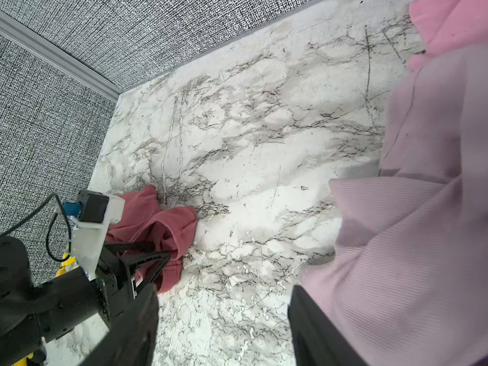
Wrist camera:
(1) How far ahead along the tool axis is the dark dusty-rose cloth at pixel (x=437, y=289) from the TCP? No need to be exact. Write numbers in words.
Solution: Two centimetres
(2) Sideways adjustment for the dark dusty-rose cloth at pixel (x=437, y=289)? No need to be exact. Write numbers in words.
Solution: Right by twelve centimetres
